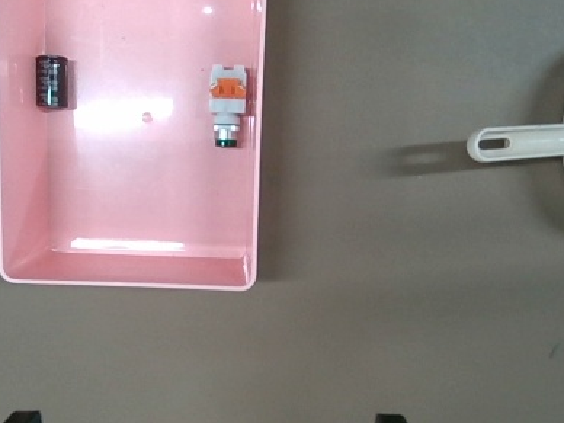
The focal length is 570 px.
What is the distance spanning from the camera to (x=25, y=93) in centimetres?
53.5

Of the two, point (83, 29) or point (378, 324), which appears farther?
point (378, 324)

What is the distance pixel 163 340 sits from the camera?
0.62 meters

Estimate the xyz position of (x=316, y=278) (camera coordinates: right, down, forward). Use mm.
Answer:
(37, 74, 624)

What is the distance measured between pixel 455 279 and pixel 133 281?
350 millimetres

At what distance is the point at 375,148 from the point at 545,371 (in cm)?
32.1

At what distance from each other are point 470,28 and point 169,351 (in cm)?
47.5

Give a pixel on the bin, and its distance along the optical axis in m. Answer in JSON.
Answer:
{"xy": [7, 98], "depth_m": 0.502}

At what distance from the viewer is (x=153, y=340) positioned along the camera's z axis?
61.9cm

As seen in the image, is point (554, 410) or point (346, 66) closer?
point (346, 66)

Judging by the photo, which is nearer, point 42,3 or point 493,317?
point 42,3

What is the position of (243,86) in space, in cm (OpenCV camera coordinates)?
(-3.9, -12.4, 56.4)

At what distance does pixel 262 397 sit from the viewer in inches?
24.94

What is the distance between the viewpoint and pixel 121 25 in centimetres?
58.2

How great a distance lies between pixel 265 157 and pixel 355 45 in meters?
0.15

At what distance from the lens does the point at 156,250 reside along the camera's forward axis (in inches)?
23.94

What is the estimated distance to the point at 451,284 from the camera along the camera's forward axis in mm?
634

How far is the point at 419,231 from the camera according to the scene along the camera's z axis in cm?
62.6
